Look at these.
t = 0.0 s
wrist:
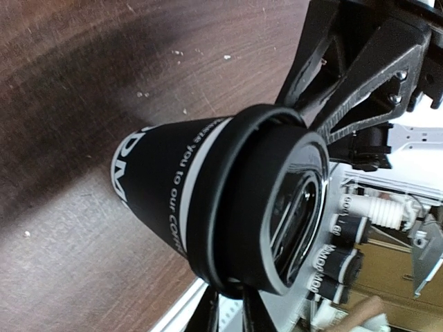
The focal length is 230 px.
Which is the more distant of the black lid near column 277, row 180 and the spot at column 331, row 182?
spot at column 331, row 182

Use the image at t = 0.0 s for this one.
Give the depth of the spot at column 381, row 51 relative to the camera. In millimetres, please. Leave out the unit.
76

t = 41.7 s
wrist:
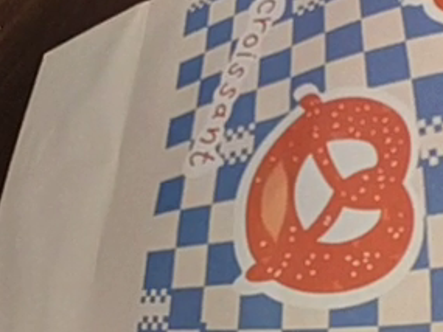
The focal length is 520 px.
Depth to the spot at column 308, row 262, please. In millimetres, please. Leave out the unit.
124

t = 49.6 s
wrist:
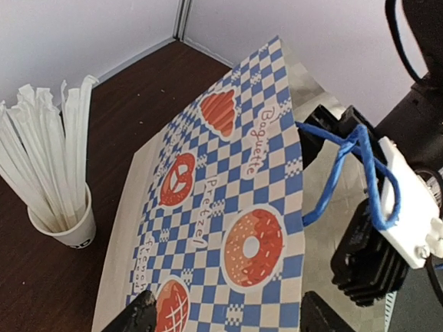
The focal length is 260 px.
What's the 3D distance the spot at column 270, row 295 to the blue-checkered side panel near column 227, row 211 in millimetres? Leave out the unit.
67

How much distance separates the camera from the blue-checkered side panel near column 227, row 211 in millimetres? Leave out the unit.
168

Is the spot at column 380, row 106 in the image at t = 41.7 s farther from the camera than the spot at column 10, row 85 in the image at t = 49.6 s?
Nope

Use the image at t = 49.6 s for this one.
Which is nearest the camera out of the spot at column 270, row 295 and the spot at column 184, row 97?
spot at column 270, row 295

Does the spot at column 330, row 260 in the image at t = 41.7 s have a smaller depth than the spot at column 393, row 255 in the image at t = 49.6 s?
Nope

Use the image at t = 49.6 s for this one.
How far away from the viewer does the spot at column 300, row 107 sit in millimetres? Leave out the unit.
238

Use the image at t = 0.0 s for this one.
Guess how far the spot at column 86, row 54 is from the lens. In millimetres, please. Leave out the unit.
111

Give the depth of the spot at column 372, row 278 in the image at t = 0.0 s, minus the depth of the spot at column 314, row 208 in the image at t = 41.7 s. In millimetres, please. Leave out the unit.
2097

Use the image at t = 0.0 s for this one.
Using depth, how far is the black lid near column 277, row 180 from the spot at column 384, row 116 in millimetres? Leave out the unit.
92

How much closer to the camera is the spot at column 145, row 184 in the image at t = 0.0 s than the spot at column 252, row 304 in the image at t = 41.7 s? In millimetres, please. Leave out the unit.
29

